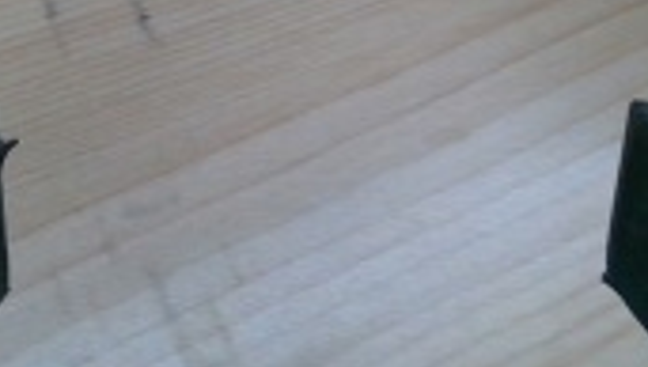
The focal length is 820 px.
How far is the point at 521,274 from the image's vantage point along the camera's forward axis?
18.0 cm

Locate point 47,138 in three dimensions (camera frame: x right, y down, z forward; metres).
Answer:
(-0.063, -0.010, 0.180)

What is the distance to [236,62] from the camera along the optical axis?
0.19 metres

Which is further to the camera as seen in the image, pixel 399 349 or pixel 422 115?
pixel 422 115

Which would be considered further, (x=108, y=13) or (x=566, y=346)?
(x=108, y=13)

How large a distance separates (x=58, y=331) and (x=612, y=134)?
0.428ft

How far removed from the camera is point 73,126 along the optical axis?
182 mm

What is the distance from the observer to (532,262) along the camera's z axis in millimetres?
181

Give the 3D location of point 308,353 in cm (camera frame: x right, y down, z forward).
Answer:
(-0.4, 3.3, 16.8)

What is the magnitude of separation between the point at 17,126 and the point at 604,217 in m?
0.13

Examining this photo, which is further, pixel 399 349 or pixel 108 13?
pixel 108 13

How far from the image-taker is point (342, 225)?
0.18m

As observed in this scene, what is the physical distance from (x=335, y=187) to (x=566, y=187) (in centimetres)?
5.1

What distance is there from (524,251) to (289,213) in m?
0.05

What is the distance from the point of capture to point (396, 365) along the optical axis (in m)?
0.17

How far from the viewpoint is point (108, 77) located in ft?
0.62

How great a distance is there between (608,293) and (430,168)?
44 mm

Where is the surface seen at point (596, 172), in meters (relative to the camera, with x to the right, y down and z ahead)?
(0.060, -0.003, 0.193)

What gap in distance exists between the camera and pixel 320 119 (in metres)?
0.19

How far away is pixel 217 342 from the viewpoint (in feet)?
0.55

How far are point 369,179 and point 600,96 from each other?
0.06 m
